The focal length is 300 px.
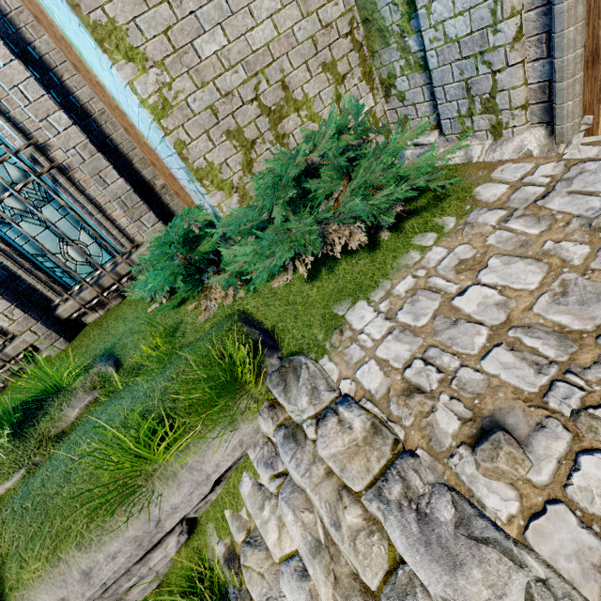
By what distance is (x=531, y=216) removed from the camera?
256cm

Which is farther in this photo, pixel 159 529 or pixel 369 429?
pixel 159 529

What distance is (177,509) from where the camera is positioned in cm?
293

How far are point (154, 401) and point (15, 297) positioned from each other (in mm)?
4549

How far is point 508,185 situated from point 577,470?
2.52 meters

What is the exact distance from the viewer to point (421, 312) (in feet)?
8.62

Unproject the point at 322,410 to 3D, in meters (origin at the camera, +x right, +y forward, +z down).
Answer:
(0.19, 2.64, 0.97)

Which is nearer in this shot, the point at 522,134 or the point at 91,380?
the point at 522,134

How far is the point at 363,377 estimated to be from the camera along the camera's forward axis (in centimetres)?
255

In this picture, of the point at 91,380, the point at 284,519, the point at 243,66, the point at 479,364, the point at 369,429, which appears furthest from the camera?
the point at 91,380

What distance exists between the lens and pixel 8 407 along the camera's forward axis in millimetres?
3965

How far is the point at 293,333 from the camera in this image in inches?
141

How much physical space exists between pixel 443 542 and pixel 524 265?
2.00 meters

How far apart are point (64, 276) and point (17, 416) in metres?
3.07

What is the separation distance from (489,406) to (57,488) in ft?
13.7

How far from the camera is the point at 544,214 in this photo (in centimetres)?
250

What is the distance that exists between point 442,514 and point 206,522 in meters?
2.82

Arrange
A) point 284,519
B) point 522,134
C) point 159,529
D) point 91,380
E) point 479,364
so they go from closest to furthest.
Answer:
point 479,364 → point 284,519 → point 159,529 → point 522,134 → point 91,380

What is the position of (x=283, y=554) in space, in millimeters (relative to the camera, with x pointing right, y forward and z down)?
(-146, 2527, 2136)

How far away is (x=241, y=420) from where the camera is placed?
314 cm

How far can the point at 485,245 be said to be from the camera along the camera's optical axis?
8.75ft

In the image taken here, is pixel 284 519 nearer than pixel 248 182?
Yes

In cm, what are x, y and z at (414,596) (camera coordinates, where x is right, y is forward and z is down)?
(64, 168, 166)
